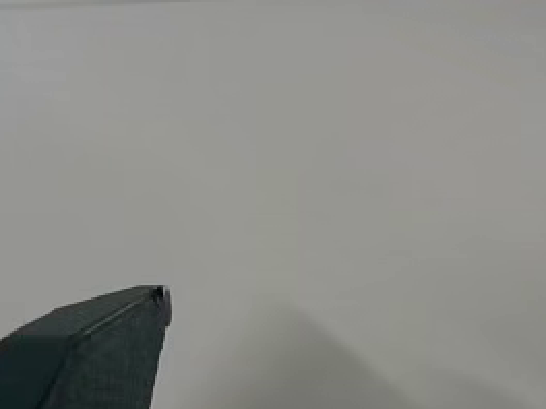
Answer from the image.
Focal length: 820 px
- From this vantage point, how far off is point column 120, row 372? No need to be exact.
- 9 cm
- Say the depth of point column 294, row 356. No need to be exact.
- 14 cm
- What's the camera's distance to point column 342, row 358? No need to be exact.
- 14 cm
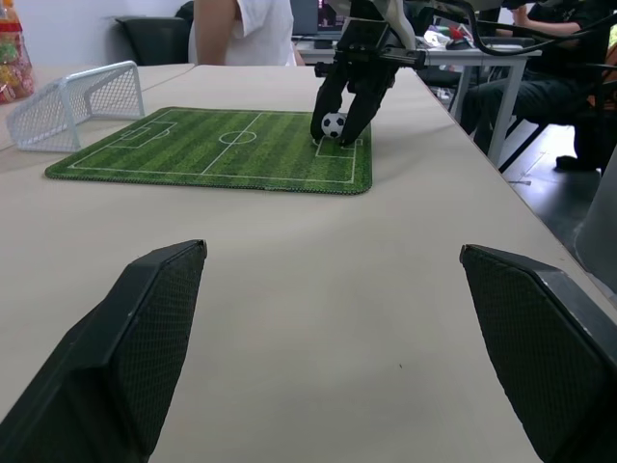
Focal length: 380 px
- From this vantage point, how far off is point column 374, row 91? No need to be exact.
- 31 cm
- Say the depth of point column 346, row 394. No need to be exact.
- 12 cm
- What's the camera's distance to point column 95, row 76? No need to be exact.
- 32 cm
